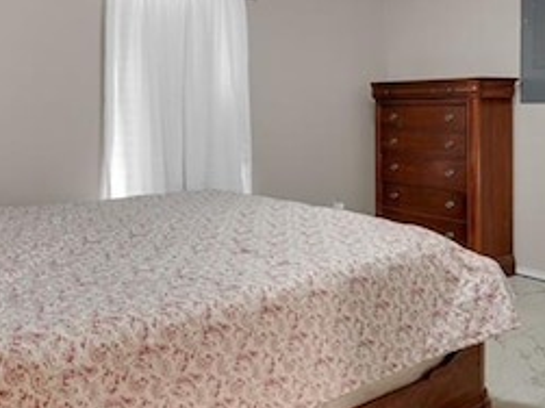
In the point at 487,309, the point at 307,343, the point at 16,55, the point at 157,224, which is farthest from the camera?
the point at 16,55

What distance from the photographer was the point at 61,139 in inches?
127

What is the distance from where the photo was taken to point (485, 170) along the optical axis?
3799mm

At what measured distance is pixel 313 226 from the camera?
2.37m

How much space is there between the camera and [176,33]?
348cm

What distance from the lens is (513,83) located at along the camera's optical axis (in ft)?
12.6

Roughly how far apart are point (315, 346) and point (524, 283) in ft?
8.87

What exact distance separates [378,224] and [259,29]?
2100 millimetres

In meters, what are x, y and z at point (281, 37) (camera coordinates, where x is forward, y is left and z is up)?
(4.05, -0.06, 1.22)

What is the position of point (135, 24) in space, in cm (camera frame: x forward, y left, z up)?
(331, 82, 108)

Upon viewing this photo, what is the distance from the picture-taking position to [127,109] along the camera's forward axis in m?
3.38

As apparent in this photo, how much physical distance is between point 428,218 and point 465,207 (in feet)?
1.20

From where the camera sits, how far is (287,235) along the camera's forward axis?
7.32 ft

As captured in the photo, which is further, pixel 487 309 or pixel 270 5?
pixel 270 5

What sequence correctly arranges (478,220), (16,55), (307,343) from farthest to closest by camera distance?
(478,220) > (16,55) > (307,343)

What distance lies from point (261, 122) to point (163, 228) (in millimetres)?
1859

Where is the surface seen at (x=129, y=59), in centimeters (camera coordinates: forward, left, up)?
(333, 86, 87)

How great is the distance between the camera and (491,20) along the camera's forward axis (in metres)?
3.92

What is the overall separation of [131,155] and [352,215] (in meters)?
1.53

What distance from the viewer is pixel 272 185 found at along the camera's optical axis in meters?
4.21

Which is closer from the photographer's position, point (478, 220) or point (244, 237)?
point (244, 237)

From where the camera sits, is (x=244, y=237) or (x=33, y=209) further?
(x=33, y=209)

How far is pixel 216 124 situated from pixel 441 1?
6.65ft
